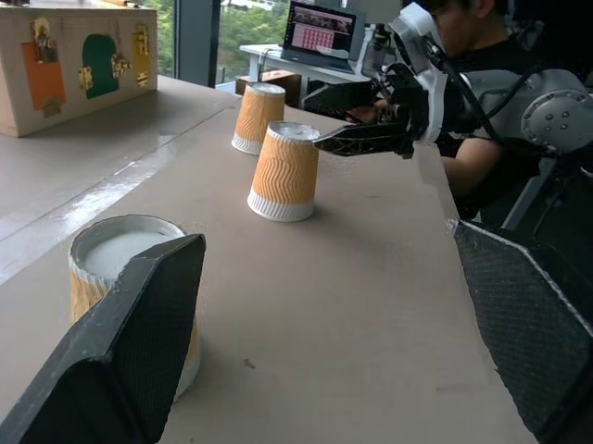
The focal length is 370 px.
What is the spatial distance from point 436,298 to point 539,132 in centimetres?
18.4

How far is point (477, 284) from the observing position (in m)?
0.090

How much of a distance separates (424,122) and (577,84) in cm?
14.3

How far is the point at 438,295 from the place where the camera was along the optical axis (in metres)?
0.315

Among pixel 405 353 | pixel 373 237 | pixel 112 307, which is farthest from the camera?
pixel 373 237

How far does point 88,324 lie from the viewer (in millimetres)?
62

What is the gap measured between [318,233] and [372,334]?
12.5 centimetres

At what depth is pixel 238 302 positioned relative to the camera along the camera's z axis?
0.879 feet

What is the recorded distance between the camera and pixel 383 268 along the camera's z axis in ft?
1.096

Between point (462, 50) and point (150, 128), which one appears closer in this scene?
point (150, 128)

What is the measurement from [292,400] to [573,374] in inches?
6.97

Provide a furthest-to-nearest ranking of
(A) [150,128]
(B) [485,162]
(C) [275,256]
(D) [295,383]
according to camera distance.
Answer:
1. (B) [485,162]
2. (A) [150,128]
3. (C) [275,256]
4. (D) [295,383]

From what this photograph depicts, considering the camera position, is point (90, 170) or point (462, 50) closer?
point (90, 170)

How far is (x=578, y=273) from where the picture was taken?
0.066 metres

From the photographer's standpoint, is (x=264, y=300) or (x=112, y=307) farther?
(x=264, y=300)

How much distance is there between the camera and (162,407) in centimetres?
7.3

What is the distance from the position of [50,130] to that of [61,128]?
14mm

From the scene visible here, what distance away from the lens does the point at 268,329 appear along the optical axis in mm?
252

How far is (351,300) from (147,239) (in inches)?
6.62

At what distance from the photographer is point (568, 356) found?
6.0cm

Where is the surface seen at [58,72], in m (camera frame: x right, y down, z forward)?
(-0.282, -0.180, 0.429)

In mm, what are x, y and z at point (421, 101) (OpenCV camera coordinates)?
(108, -107, 317)

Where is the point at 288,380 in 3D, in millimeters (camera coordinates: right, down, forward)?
(-5, 96, 222)
